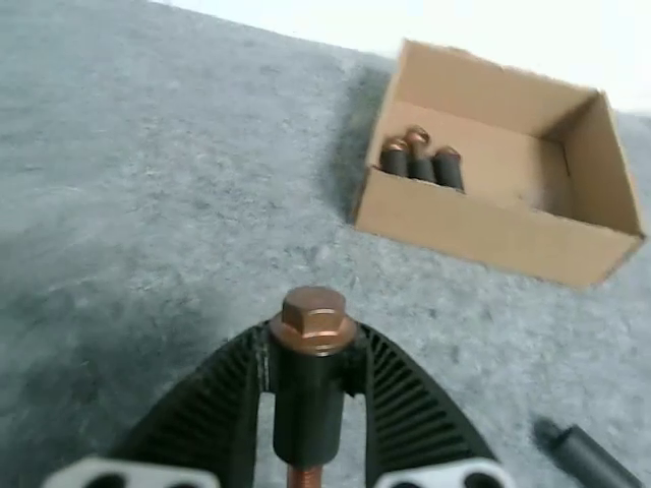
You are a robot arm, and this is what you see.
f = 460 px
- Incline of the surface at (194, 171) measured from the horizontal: 0 deg
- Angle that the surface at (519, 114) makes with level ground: 89 deg
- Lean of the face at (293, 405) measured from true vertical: 19 deg
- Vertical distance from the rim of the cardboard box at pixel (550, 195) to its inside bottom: 5 cm
